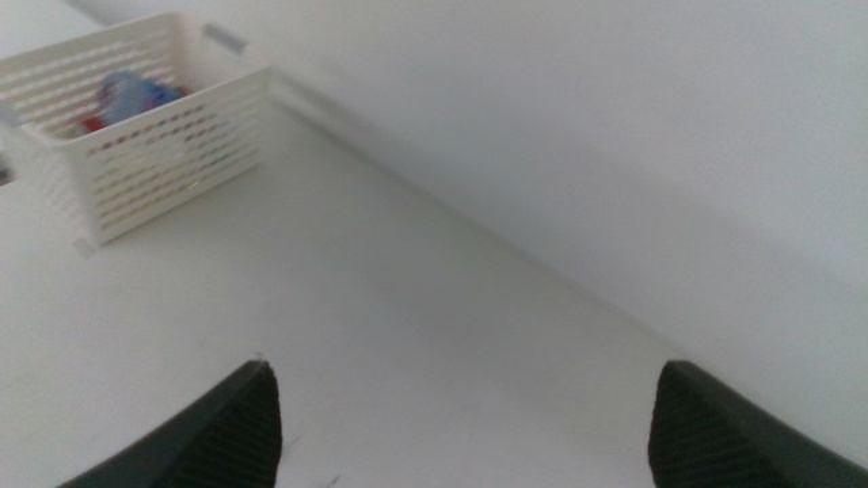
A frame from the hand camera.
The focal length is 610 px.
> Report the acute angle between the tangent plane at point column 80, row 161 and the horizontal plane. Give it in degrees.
Approx. 83 degrees.
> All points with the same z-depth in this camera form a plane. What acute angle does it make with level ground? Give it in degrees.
Approx. 47 degrees.
